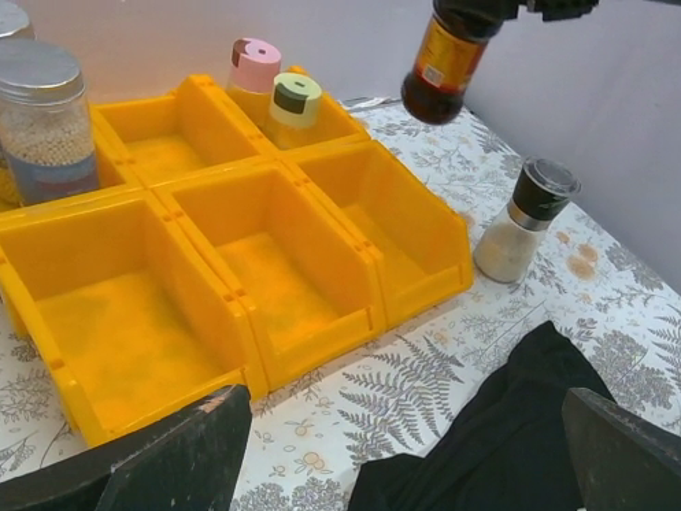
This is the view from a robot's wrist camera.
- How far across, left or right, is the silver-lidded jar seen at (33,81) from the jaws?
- 0.243 m to the left.
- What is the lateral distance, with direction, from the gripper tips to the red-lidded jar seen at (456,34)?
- 0.039 m to the right.
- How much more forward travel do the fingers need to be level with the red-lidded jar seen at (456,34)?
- 0.424 m.
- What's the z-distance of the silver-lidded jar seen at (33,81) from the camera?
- 0.341 m.
